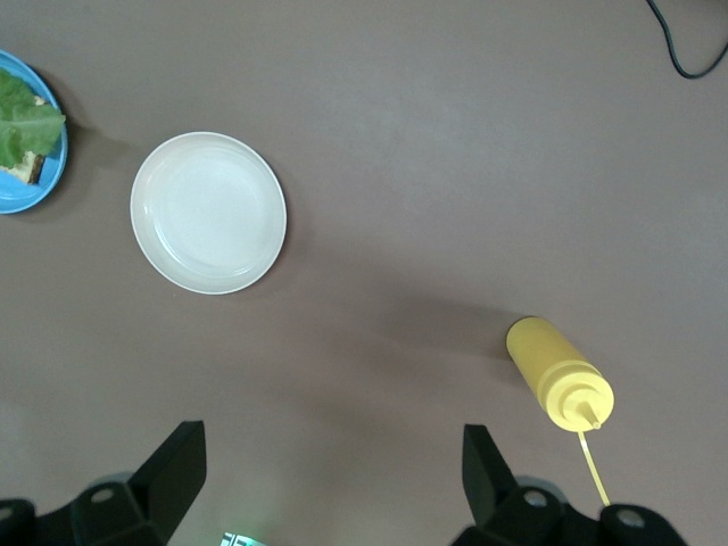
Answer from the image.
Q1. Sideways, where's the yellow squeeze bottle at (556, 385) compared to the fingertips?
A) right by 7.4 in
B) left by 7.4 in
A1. A

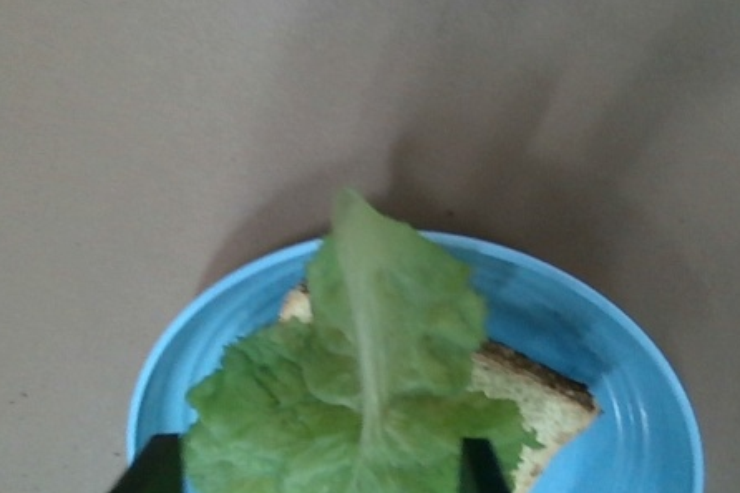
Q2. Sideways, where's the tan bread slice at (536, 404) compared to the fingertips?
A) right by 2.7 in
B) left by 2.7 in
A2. A

